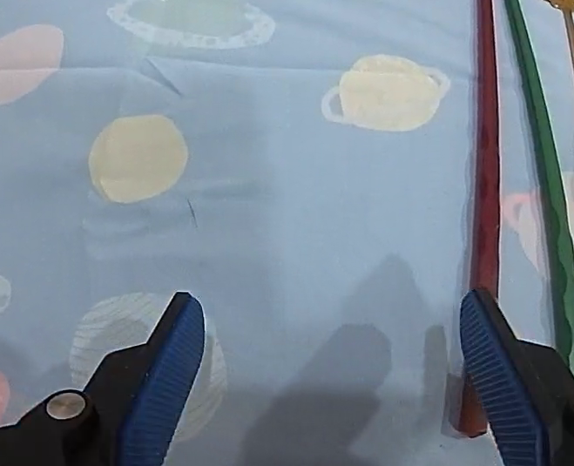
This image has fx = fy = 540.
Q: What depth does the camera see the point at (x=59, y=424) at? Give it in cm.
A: 7.5 centimetres.
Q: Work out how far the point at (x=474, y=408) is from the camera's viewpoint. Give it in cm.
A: 13.6 centimetres.
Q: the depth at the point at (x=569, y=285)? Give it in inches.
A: 5.8 inches.
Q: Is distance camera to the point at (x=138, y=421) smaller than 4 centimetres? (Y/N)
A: N.
